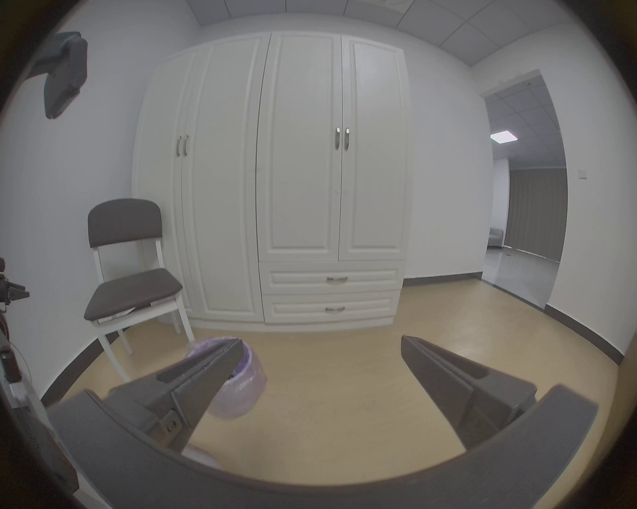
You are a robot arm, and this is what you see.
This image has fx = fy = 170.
Is the point at (223, 163) farther from the camera than the point at (288, 333), or is it the other way around?
(A) the point at (223, 163)
(B) the point at (288, 333)
B
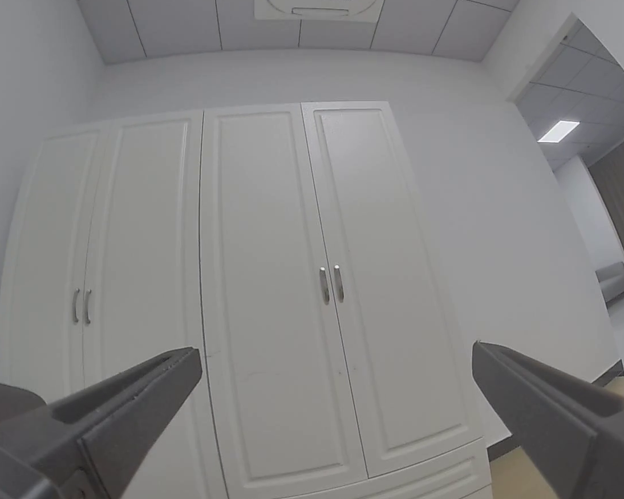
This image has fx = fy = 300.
Is the point at (316, 173) farther from the camera than the point at (185, 54), or is it the other way around?
(A) the point at (316, 173)
(B) the point at (185, 54)
B
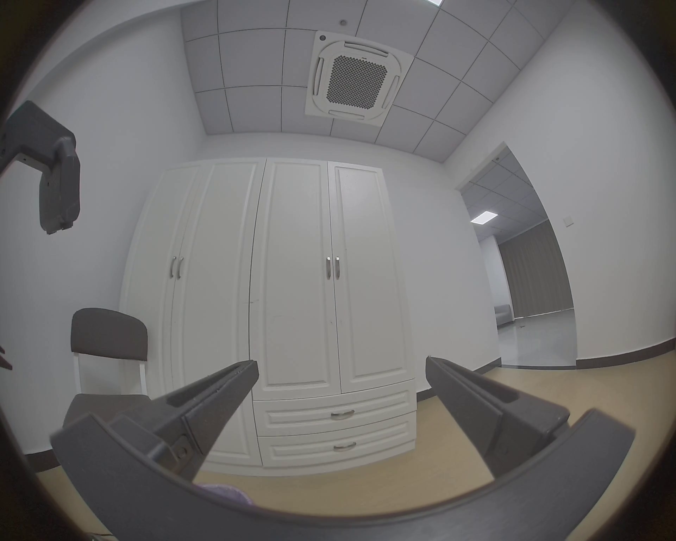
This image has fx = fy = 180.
Is the point at (310, 295) farther from the camera than the point at (318, 144), or is it the other way around?
(A) the point at (318, 144)
(B) the point at (310, 295)
A
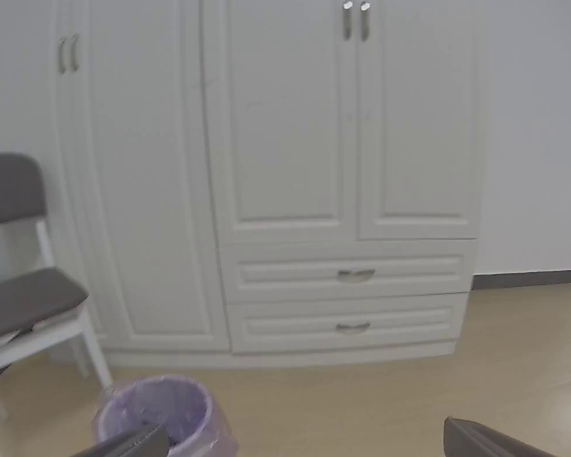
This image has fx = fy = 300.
Is the point at (368, 391) farther from the camera than the point at (489, 32), or is it the other way around?
(A) the point at (368, 391)
(B) the point at (489, 32)
B
